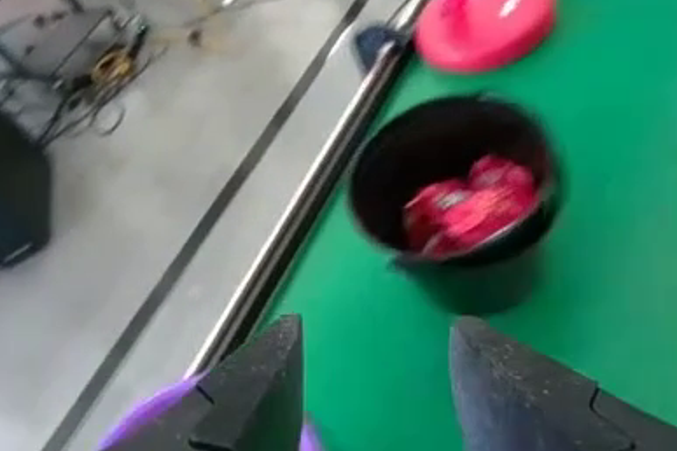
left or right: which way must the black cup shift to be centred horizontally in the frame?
left

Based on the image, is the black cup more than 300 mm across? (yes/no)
no

